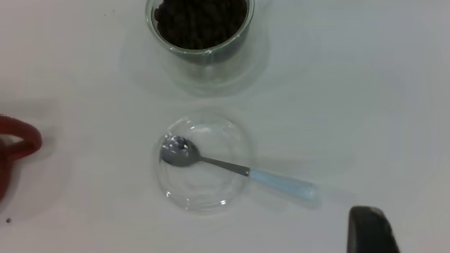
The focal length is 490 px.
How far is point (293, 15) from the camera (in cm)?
47.9
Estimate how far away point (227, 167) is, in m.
0.424
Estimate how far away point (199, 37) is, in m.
0.405
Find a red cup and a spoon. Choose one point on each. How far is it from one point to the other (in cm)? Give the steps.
Red cup: pixel (11, 152), depth ≈ 42.8 cm
Spoon: pixel (179, 152), depth ≈ 42.6 cm
Gap in the image plane ≈ 14.4 cm
Depth gap = 42.8 − 42.6 = 0.2 cm
Straight-line distance = √(gap in the image plane² + depth gap²) = √(14.4² + 0.2²) = 14.4 cm
